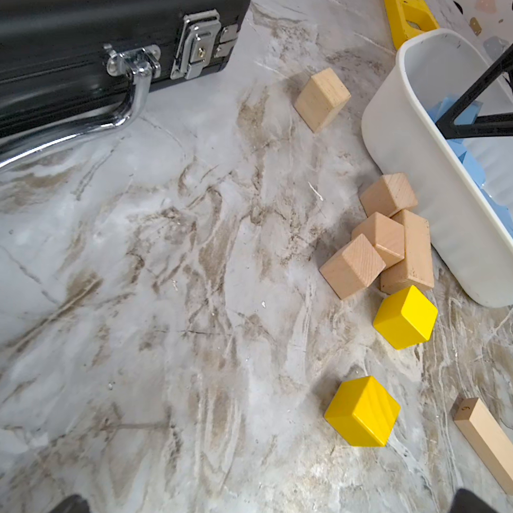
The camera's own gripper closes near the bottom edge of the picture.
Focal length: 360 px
- The white tub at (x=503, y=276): still ahead of the fingertips after they advance 10 centimeters in the direction they face? (yes/no)
- Yes
- What's the left-right separation from the fingertips to the white tub in centimetres?
- Right 19.7 centimeters
